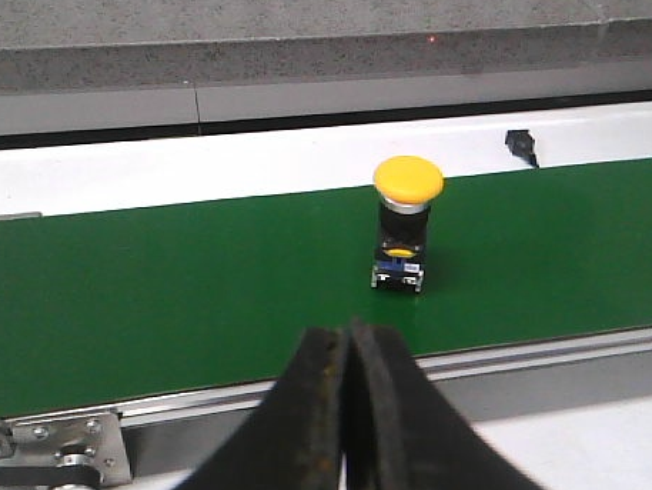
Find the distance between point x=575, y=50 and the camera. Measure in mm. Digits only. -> 633
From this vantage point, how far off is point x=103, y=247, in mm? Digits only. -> 437
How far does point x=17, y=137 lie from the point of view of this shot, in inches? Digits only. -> 24.7
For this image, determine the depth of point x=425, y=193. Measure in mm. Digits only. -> 357
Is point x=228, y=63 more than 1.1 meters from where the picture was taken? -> nope
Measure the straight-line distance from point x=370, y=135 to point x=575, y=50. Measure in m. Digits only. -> 0.204
